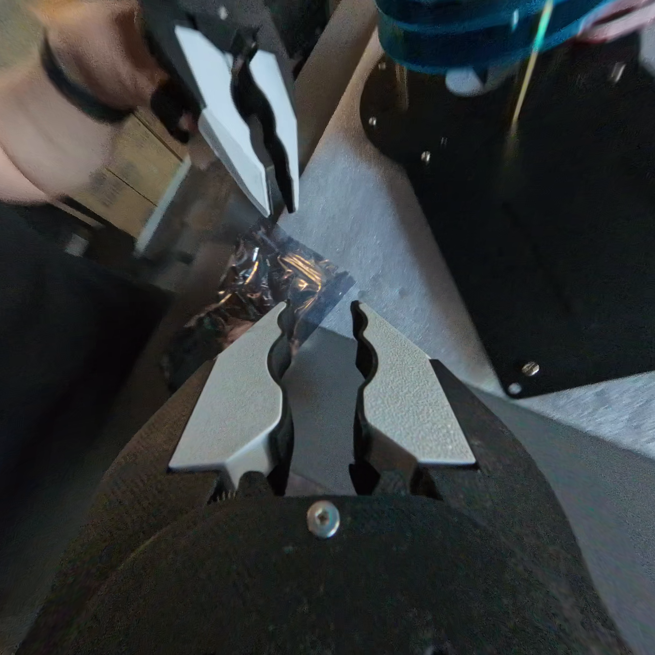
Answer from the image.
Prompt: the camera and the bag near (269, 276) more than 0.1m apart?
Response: Yes.

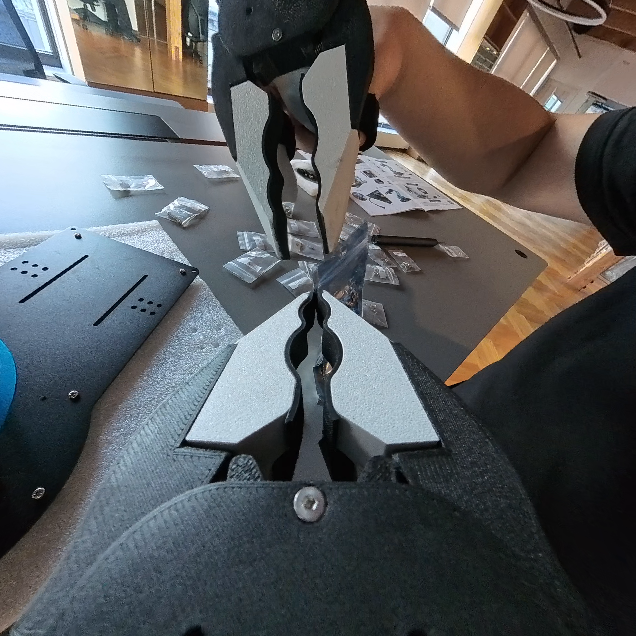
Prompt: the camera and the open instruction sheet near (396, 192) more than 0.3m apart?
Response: Yes.

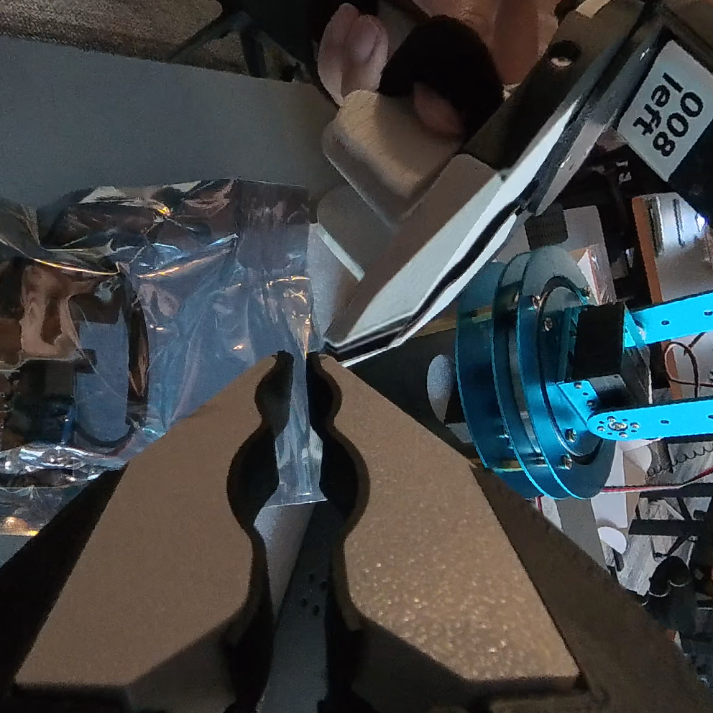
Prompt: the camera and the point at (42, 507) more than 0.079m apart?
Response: Yes.

